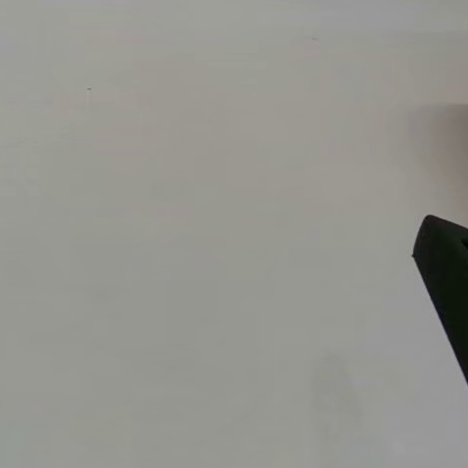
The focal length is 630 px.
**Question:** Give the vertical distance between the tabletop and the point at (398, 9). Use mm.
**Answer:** ~0 millimetres

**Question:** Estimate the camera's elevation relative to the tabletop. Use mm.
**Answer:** ~270 millimetres

